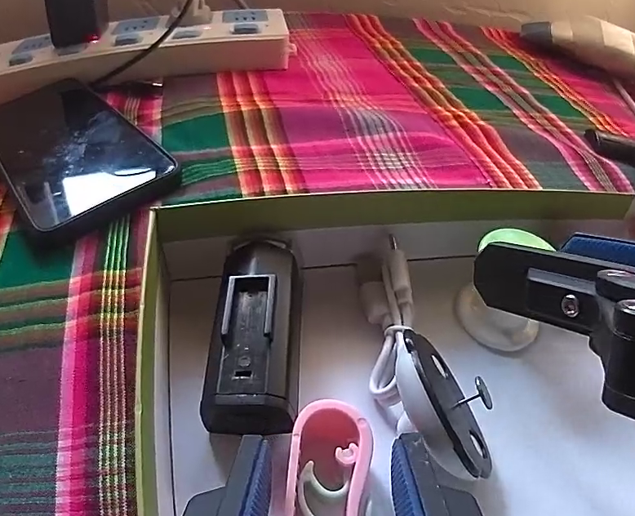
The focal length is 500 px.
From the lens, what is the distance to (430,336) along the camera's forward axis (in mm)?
172

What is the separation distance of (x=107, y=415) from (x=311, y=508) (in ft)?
0.237

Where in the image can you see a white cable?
(386, 304)

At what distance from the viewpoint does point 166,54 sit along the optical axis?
12.23 inches

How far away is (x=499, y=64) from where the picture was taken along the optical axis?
398 mm

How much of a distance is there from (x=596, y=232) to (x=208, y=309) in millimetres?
171

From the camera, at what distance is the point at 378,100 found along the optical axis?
1.018 feet

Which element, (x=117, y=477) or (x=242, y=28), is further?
(x=242, y=28)

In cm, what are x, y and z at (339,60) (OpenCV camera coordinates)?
(1.5, -15.0, 35.9)

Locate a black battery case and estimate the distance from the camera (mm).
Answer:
[253,338], 143 mm

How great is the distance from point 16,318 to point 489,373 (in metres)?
0.176

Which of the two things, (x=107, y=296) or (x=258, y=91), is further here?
(x=258, y=91)

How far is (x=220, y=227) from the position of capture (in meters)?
0.170

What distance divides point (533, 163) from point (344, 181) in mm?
121

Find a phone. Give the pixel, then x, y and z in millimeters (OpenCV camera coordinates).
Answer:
(77, 158), at (-120, -52, 229)

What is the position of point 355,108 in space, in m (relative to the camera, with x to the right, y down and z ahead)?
(0.022, -0.091, 0.295)

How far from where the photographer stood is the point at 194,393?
0.150m

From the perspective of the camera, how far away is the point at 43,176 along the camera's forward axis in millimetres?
218

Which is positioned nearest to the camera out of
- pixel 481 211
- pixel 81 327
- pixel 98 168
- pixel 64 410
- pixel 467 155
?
pixel 64 410

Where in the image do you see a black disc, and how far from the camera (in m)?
(449, 404), 0.127 m

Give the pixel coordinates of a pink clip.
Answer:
(330, 494)

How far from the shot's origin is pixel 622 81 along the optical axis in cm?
41.4
